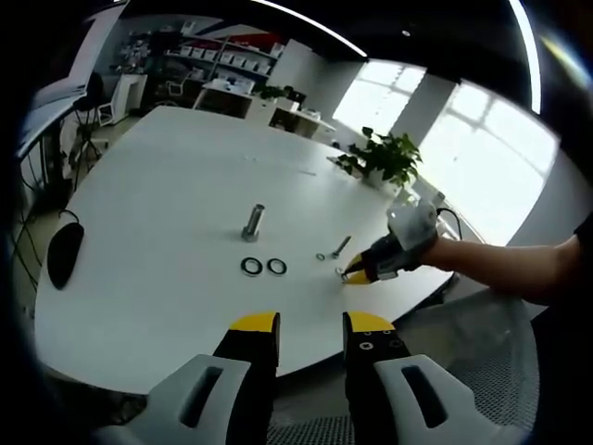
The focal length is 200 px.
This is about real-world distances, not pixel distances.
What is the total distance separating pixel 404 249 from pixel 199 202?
0.388 meters

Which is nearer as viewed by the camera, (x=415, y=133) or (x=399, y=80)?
(x=415, y=133)

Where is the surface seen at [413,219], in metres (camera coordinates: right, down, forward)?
(0.156, -0.010, 0.259)

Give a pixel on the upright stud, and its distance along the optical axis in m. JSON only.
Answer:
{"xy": [254, 222], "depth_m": 0.328}

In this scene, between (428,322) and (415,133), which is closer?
(428,322)

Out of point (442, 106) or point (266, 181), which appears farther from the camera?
point (442, 106)

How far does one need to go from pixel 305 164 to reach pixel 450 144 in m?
2.674

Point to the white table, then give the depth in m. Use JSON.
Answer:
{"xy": [167, 213], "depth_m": 0.292}

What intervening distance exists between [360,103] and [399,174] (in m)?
3.746

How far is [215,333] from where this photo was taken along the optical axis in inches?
7.76

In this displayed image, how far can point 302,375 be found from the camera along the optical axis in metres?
0.203

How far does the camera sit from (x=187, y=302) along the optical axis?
0.677 ft

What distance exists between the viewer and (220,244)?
30.7 cm

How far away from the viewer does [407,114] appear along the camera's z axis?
8.865 ft

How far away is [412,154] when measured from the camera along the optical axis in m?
0.934

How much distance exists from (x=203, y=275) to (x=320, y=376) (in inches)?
8.58

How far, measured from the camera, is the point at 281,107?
3.001 metres

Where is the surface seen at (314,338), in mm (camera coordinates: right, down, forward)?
(10, 164, 254)

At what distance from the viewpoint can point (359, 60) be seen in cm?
366.1
